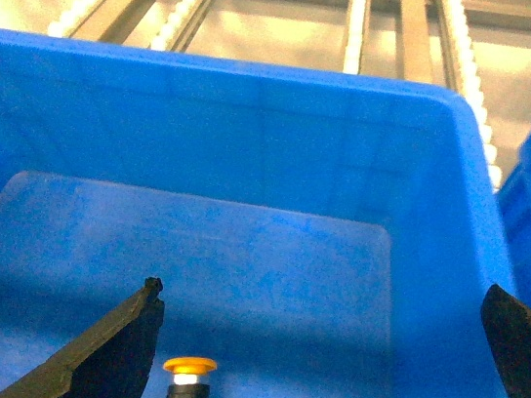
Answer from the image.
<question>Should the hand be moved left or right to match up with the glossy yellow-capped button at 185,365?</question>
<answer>Looks like left.</answer>
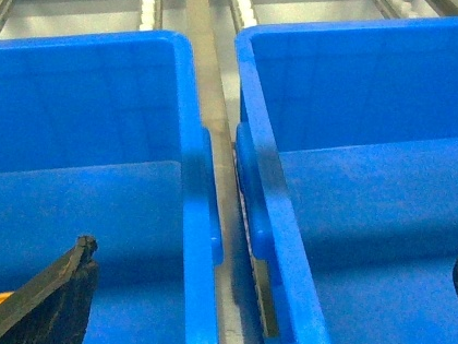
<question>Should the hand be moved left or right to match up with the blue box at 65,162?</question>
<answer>Looks like left.</answer>
